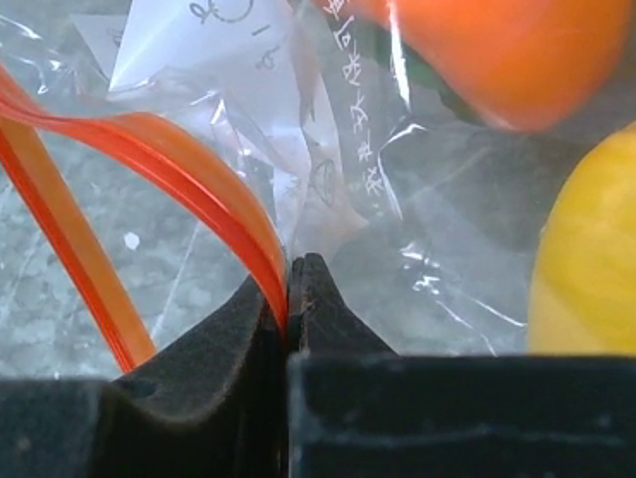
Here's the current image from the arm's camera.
Of the spot at pixel x=36, y=19 and the spot at pixel x=511, y=310, the one sitting further away is the spot at pixel x=36, y=19.
Depth-wise, of the spot at pixel x=623, y=100 and the spot at pixel x=349, y=344, the nearer is the spot at pixel x=349, y=344.
A string stretched from the spot at pixel x=511, y=310 to the spot at pixel x=306, y=336 would measure 0.123m.
